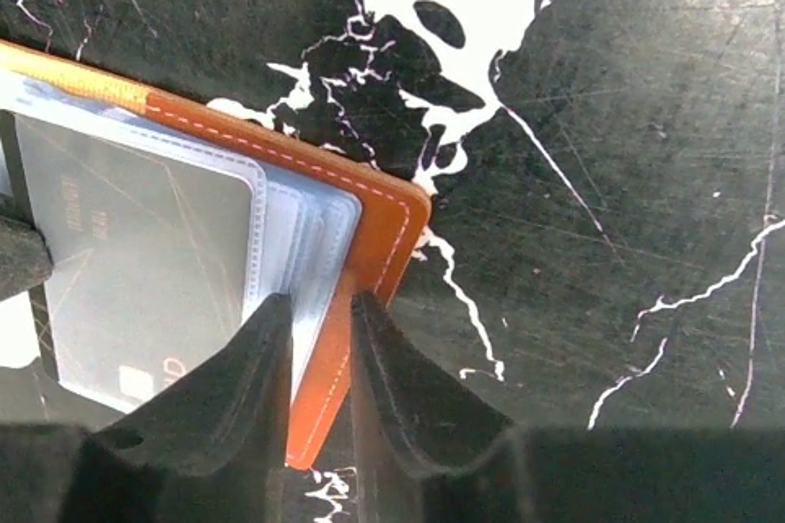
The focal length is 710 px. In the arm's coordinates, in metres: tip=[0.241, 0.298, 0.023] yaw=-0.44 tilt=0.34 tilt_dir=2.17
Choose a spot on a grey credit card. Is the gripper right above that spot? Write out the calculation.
Grey credit card: pixel (140, 214)
Where the gripper would land: (319, 300)
Gap right in the image ~ -0.038 m
Gap up in the image ~ 0.017 m
Image right, in the arm's axes = (cos(yaw), sin(yaw)) = (cos(-0.44), sin(-0.44)) = (0.905, -0.426)
Image up, in the arm's axes = (-sin(yaw), cos(yaw)) = (0.426, 0.905)
Move = gap right * image right + gap up * image up = -0.038 * (0.905, -0.426) + 0.017 * (0.426, 0.905) = (-0.027, 0.032) m
New position = tip + move = (0.241, 0.298) + (-0.027, 0.032) = (0.214, 0.330) m
Length of the move = sqrt((-0.027)**2 + 0.032**2) = 0.042 m
Lined up (within 0.02 m)? 0.042 >= 0.02, so no
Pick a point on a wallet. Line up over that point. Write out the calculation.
Wallet: pixel (194, 210)
Where the gripper would land: (319, 300)
Gap right in the image ~ -0.025 m
Gap up in the image ~ 0.020 m
Image right, in the arm's axes = (cos(yaw), sin(yaw)) = (cos(-0.44), sin(-0.44)) = (0.905, -0.426)
Image up, in the arm's axes = (-sin(yaw), cos(yaw)) = (0.426, 0.905)
Move = gap right * image right + gap up * image up = -0.025 * (0.905, -0.426) + 0.020 * (0.426, 0.905) = (-0.014, 0.029) m
New position = tip + move = (0.241, 0.298) + (-0.014, 0.029) = (0.227, 0.327) m
Length of the move = sqrt((-0.014)**2 + 0.029**2) = 0.032 m
Lined up already (within 0.02 m)? 0.032 >= 0.02, so no
